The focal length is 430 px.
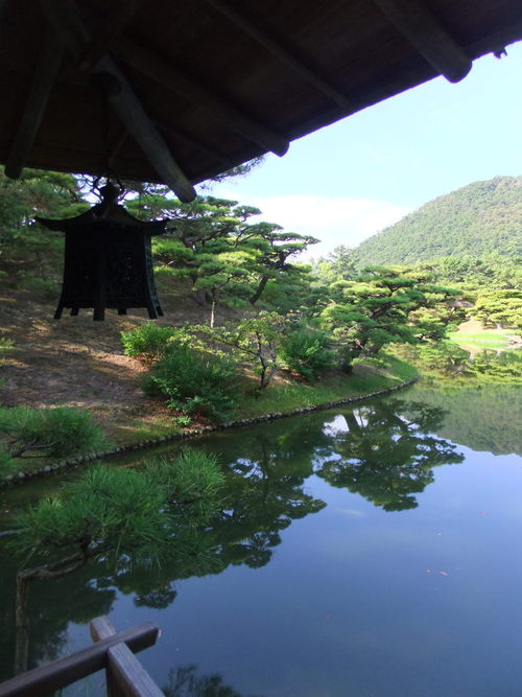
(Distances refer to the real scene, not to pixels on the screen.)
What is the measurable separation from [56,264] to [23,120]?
11.2m

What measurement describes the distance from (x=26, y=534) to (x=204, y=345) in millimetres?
6773

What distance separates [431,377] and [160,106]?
14890mm

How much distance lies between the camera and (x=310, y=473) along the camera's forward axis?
20.2 feet

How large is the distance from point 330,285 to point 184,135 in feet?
38.5

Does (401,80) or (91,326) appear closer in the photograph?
(401,80)

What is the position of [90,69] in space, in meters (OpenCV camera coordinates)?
(-0.46, -0.75, 1.16)

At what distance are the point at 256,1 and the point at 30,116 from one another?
2.88ft

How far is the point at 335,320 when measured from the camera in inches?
464

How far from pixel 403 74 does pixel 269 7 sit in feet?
1.29

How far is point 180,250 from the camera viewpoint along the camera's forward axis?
961 centimetres

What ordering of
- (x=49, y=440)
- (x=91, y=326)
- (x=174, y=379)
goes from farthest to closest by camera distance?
(x=91, y=326) → (x=174, y=379) → (x=49, y=440)

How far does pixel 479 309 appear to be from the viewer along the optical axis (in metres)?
21.7

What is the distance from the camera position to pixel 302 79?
1301mm

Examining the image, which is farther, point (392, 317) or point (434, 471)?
point (392, 317)

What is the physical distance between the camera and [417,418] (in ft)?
30.7

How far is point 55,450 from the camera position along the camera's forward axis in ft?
9.29

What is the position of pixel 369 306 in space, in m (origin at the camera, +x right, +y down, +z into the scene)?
(2.87, -1.11, 11.53)

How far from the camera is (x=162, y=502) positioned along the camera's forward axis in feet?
7.13

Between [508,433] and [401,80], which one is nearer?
[401,80]

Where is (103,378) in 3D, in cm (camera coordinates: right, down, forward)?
(-290, 56, 801)

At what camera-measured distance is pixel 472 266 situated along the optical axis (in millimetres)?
32594

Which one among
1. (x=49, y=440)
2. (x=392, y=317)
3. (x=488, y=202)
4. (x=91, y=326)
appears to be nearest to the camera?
(x=49, y=440)
